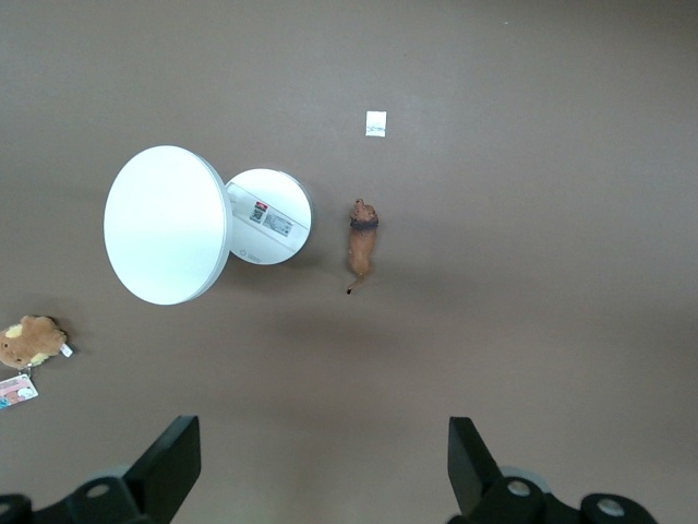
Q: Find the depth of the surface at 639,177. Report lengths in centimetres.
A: That's 53.6 cm.
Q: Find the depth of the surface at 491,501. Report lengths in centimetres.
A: That's 10.0 cm.
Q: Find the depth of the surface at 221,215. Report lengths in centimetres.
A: That's 29.1 cm.
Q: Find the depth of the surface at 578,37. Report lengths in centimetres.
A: That's 50.0 cm.
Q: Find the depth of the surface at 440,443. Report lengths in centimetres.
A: That's 61.6 cm.
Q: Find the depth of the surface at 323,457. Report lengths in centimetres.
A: That's 62.5 cm.
